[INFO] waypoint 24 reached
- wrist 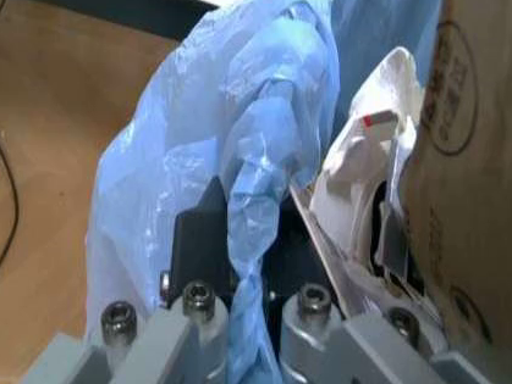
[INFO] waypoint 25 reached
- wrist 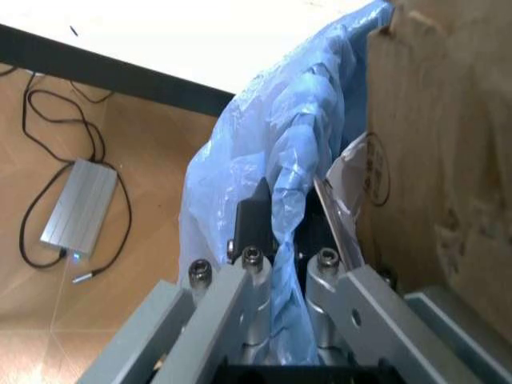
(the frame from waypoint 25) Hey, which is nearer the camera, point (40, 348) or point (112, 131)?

point (40, 348)

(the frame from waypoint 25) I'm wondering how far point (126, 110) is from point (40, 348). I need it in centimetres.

70.1 centimetres

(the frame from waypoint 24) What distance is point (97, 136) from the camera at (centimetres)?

103.2 centimetres

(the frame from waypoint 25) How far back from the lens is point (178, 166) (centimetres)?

107.4 centimetres

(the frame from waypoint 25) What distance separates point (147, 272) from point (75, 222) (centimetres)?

25.0 centimetres

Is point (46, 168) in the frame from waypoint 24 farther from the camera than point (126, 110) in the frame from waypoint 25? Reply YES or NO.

NO

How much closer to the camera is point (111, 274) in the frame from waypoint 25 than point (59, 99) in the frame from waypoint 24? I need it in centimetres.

19.9 centimetres

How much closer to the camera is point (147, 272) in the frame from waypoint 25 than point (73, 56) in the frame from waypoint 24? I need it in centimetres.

23.0 centimetres

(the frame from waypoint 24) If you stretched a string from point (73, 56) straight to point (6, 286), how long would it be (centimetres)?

55.4 centimetres

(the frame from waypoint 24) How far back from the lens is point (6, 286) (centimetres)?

77.5 centimetres

